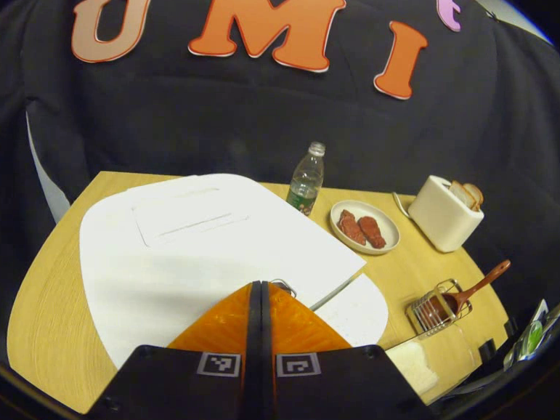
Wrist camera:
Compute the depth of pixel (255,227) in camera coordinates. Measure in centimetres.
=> Roughly 21.8 cm.
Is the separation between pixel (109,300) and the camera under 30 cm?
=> Yes.
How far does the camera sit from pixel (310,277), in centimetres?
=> Roughly 18.0 cm.
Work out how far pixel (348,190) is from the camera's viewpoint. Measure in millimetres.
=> Roughly 733 mm.
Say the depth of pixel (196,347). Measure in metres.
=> Roughly 0.079 m.
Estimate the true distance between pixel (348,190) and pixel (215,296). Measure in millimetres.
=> Roughly 653 mm.
